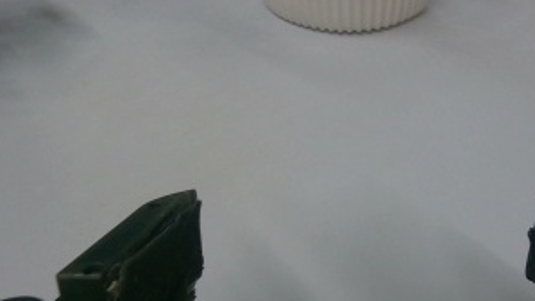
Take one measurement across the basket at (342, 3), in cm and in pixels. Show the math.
Real span ≈ 12.8 cm
Edges: (265, 3), (426, 3)
Span in pixels = 426 - 265 = 161 px
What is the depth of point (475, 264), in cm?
15.3
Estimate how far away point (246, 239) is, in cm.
16.9
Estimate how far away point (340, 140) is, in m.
0.209
